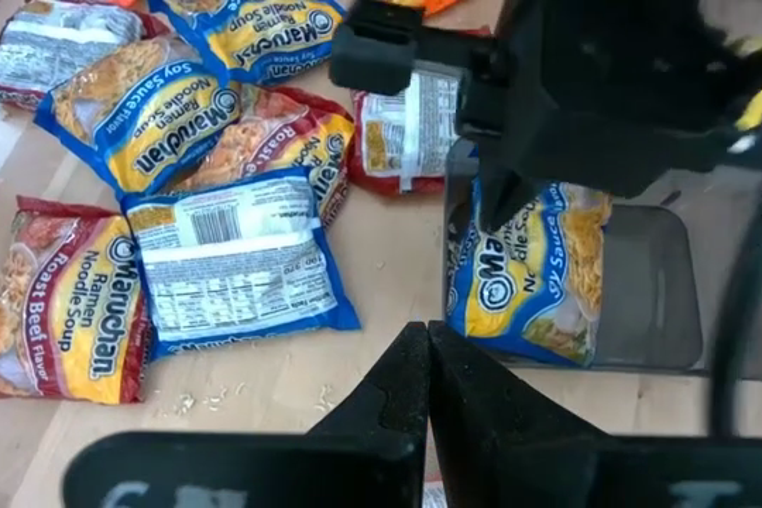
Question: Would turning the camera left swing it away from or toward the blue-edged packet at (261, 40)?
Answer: toward

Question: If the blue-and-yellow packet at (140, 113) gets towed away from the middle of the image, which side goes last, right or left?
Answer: right

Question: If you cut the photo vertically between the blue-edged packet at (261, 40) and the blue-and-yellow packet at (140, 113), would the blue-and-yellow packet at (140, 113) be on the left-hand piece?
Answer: yes

